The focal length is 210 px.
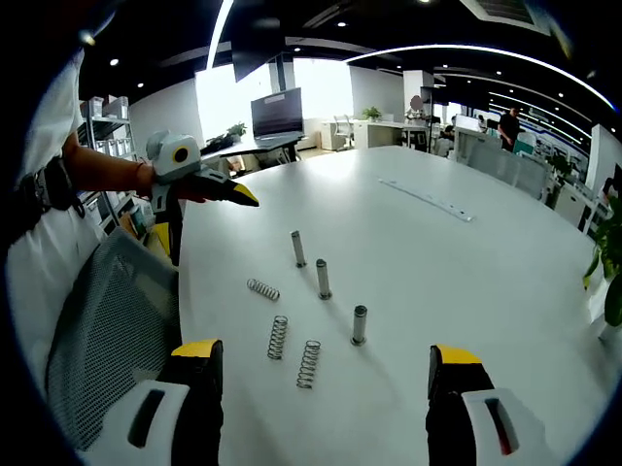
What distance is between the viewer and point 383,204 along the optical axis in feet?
1.512

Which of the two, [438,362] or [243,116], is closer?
[438,362]

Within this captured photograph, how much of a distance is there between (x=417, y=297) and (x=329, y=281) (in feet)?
0.403

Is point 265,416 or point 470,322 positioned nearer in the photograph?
point 265,416

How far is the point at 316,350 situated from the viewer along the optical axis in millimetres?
201

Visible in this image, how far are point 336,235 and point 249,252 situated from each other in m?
0.161

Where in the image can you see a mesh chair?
[102, 329]

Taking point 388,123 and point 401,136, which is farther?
point 401,136

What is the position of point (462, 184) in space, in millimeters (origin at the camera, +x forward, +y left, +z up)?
(563, -487, 218)

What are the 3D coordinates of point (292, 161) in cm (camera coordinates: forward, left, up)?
(100.7, 14.7, 45.5)

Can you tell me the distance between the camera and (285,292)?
27.5 cm

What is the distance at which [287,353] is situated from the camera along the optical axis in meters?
0.203

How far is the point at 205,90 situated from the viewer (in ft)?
8.623

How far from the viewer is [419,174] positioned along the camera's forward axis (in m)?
0.639

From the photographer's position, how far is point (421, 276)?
0.275 meters

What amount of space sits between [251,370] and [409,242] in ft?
1.028

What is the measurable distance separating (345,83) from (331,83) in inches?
14.82

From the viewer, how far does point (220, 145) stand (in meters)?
2.196
